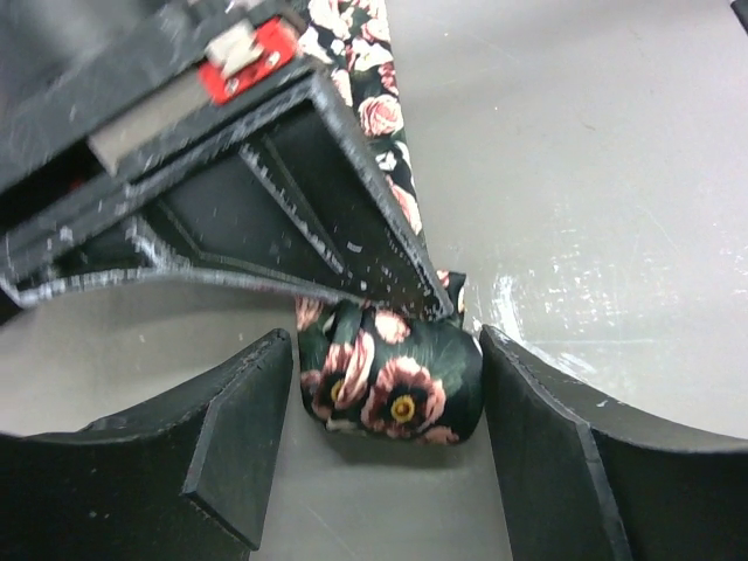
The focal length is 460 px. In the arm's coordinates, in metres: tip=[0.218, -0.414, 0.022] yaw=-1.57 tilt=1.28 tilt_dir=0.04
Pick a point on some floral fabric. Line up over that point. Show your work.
Floral fabric: pixel (382, 374)
Going straight down, the gripper lands at: (382, 339)
Error right in the picture: about 0.003 m
Error up in the picture: about -0.016 m
Picture right, in the arm's axes = (cos(yaw), sin(yaw)) = (cos(-1.57), sin(-1.57)) = (0.001, -1.000)
Picture up, in the arm's axes = (-sin(yaw), cos(yaw)) = (1.000, 0.001)
Move = error right * picture right + error up * picture up = 0.003 * (0.001, -1.000) + (-0.016) * (1.000, 0.001) = (-0.016, -0.003) m
New position = tip + move = (0.218, -0.414) + (-0.016, -0.003) = (0.202, -0.417) m
Length of the move = sqrt((-0.016)^2 + (-0.003)^2) = 0.016 m
Lined up to begin with (within 0.02 m)? 0.016 < 0.02, so yes
